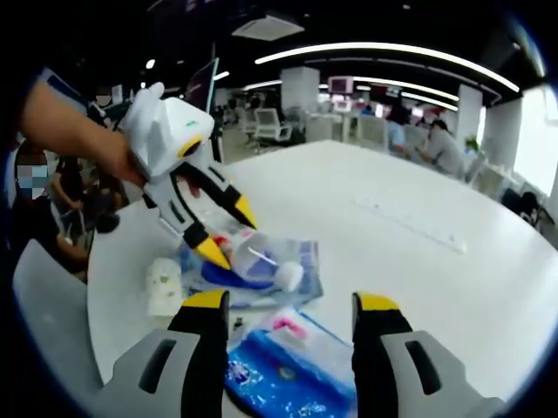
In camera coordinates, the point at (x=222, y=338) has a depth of seven centimetres.
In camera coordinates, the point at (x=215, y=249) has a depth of nineteen centimetres.
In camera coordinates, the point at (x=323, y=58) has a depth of three hundred seventy-eight centimetres.
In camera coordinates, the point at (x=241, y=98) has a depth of four hundred forty-three centimetres.
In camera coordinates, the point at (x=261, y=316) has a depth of nineteen centimetres.
